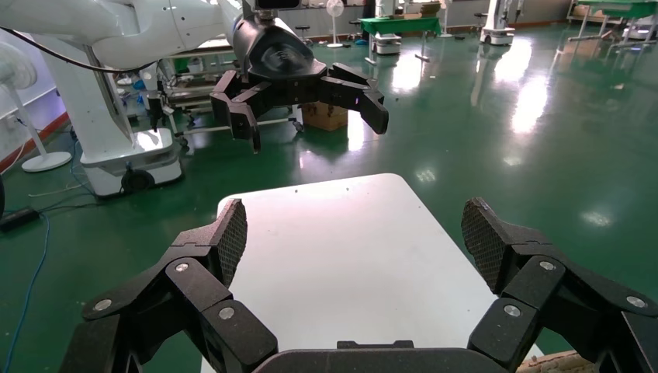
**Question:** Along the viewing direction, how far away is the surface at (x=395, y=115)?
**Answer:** 107.5 in

